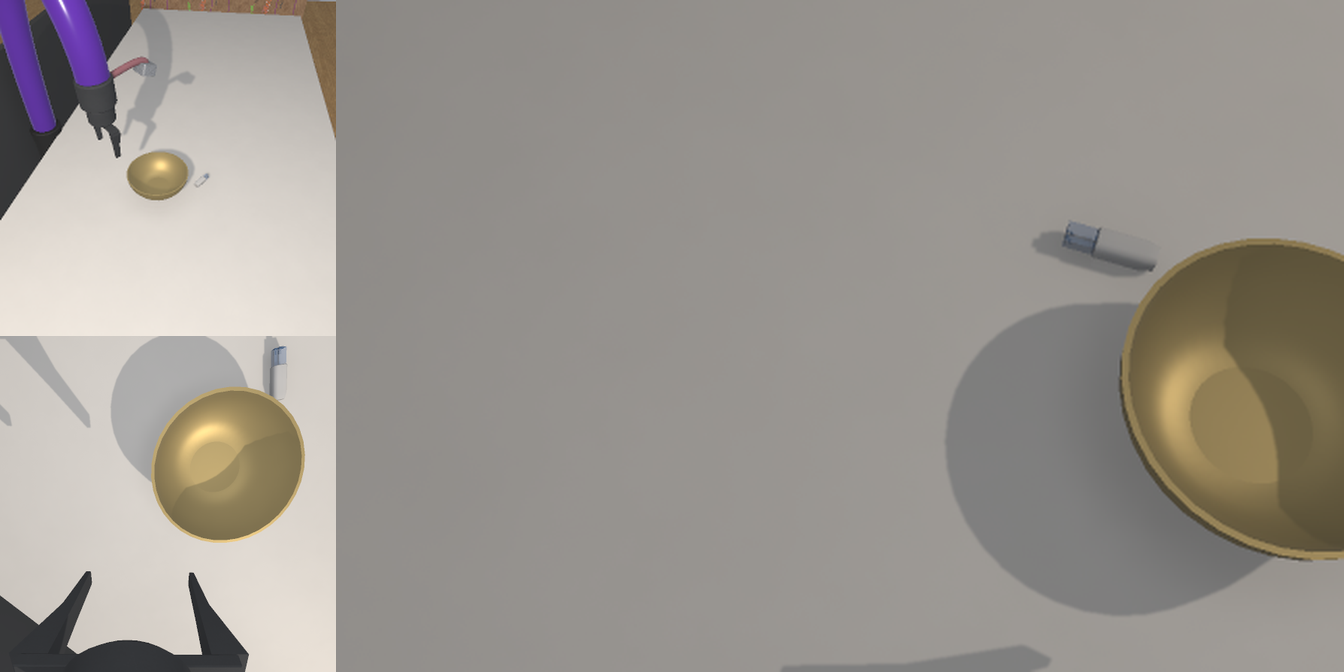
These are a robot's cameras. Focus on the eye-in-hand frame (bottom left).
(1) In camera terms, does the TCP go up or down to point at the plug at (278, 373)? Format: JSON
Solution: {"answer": "up"}
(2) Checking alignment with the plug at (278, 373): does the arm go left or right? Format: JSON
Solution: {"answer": "right"}
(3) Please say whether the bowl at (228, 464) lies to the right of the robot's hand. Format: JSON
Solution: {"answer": true}
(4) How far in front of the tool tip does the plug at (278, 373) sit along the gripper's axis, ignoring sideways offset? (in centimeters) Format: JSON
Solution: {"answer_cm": 10.6}
